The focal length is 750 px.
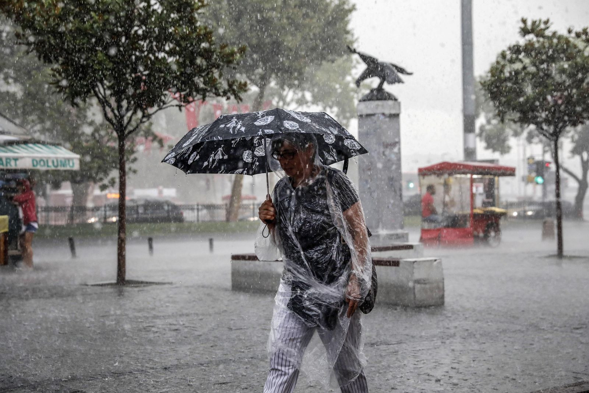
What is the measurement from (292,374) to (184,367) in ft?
8.17

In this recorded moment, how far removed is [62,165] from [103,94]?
18.2 feet

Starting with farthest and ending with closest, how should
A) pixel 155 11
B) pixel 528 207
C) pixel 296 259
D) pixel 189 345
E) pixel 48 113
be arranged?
pixel 528 207 > pixel 48 113 > pixel 155 11 > pixel 189 345 > pixel 296 259

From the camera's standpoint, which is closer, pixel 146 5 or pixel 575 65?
pixel 146 5

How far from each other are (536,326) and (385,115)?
6.26m

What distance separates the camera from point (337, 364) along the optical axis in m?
3.77

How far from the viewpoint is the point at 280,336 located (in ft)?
12.1

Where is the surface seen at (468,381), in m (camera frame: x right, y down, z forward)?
(1.24, 1.32, 5.38)

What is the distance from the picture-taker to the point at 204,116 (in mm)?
55812

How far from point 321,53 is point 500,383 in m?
27.4

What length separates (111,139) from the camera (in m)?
29.8

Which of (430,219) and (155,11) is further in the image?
(430,219)

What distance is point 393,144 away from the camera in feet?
43.6

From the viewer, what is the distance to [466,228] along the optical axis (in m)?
21.7

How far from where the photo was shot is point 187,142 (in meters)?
4.07

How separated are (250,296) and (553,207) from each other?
38.3 m

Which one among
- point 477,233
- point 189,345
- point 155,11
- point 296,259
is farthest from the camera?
point 477,233

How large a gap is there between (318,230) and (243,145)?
98 cm

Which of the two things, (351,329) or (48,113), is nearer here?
(351,329)

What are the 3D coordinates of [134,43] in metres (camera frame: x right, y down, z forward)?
(-2.36, -2.26, 11.13)

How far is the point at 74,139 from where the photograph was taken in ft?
102

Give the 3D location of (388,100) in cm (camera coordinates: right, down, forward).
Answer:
(165, -169, 1326)

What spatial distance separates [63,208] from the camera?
118 ft
